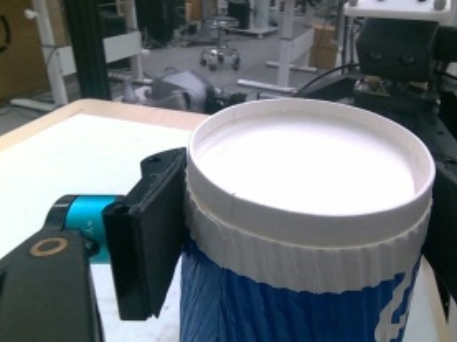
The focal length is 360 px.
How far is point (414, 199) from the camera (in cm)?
7.5
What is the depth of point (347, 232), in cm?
7.1
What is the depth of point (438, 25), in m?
0.184
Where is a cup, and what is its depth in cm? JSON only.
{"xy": [304, 245], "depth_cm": 7.1}
